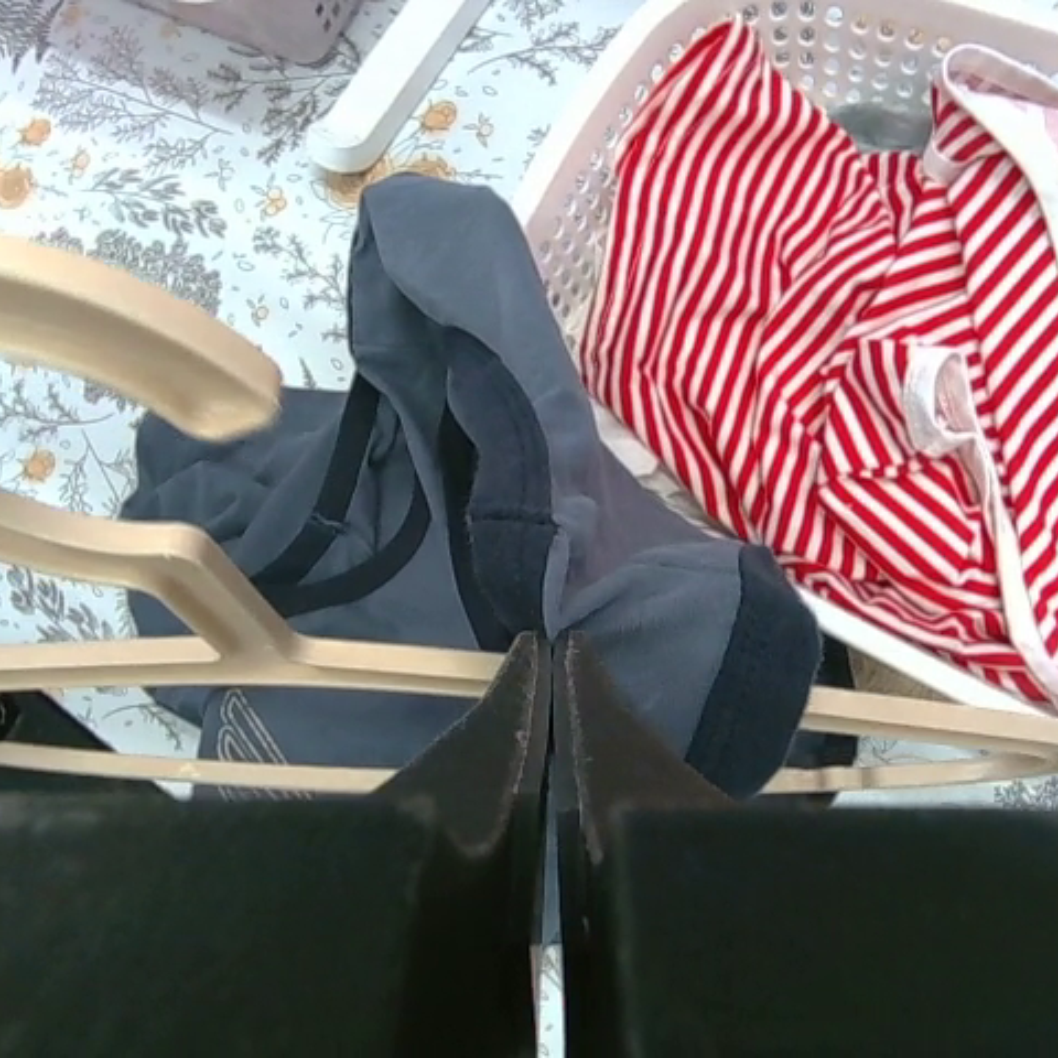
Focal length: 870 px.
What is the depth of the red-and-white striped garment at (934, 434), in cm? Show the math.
Real size: about 21.9 cm
Endpoints: (913, 646), (974, 46)
Apparent size = sqrt((974 - 913)^2 + (646 - 46)^2) = 603 px
Distance from the camera = focal length * real size / apparent size = 870 * 21.9 / 603 = 31.6 cm
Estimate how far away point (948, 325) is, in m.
0.324
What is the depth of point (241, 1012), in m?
0.029
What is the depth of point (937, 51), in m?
0.346
